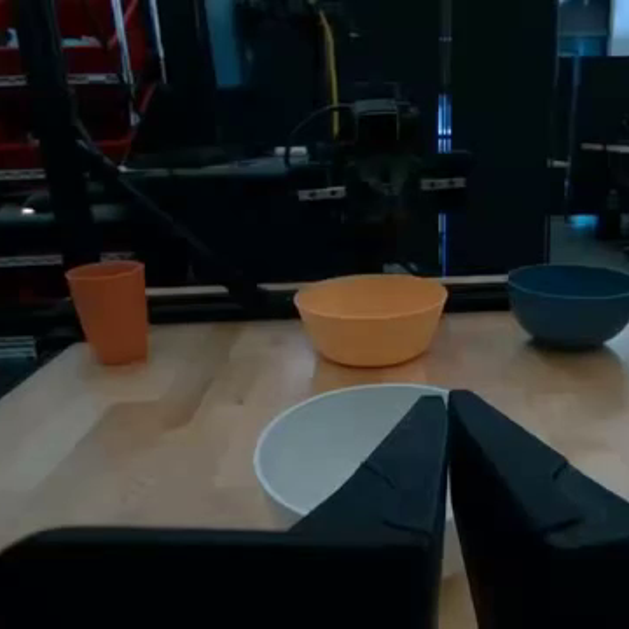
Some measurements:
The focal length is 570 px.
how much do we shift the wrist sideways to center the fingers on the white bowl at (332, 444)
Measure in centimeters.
left: 4.6 centimeters

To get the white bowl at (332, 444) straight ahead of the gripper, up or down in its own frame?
down

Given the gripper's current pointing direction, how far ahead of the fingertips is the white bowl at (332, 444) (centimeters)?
roughly 20.9 centimeters

